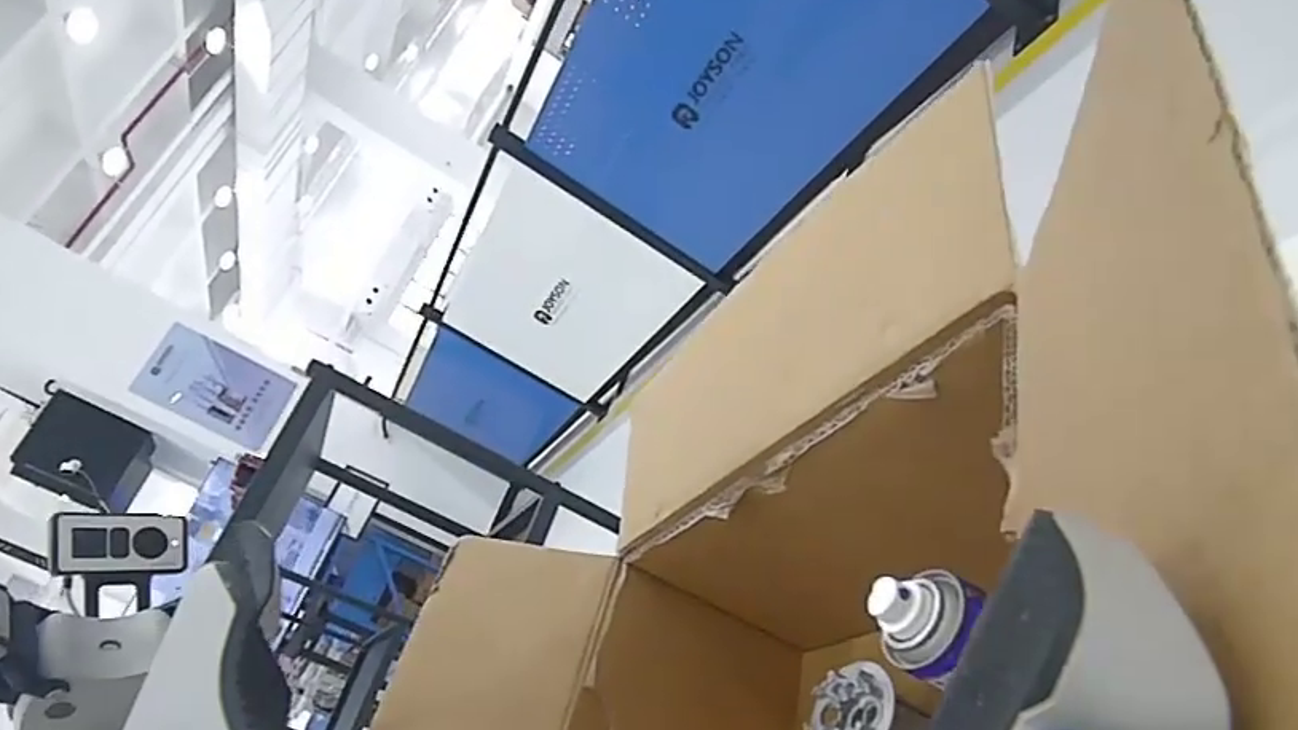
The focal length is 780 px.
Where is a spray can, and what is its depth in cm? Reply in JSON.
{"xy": [927, 612], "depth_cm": 28.1}
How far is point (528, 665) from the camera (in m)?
0.475
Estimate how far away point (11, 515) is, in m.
4.600
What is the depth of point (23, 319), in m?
3.243
